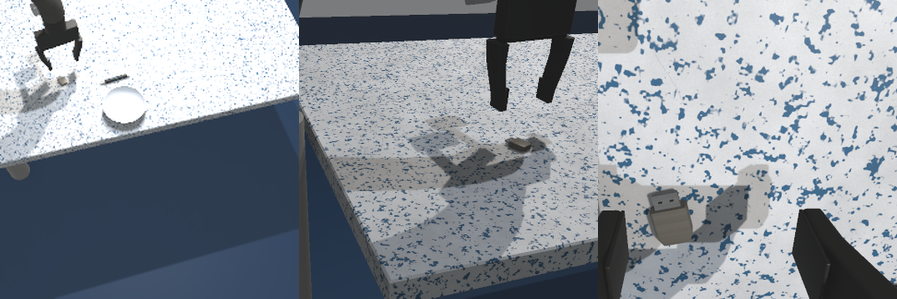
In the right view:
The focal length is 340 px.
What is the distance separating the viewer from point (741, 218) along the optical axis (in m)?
0.20

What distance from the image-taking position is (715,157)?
17.8 centimetres

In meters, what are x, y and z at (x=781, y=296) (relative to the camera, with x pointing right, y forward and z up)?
(0.021, 0.226, -0.095)

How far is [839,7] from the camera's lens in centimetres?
15.8

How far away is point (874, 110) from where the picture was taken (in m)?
0.18

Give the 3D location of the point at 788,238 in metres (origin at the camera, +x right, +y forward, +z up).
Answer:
(0.024, 0.207, -0.053)

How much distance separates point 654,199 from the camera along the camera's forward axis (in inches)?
6.90

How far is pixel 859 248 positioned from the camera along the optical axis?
0.716 feet

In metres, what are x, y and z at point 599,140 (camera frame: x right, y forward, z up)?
(-0.075, 0.164, 0.004)

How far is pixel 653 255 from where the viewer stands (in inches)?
7.80

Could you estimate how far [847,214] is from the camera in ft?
0.68

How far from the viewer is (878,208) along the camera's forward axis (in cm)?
20.8
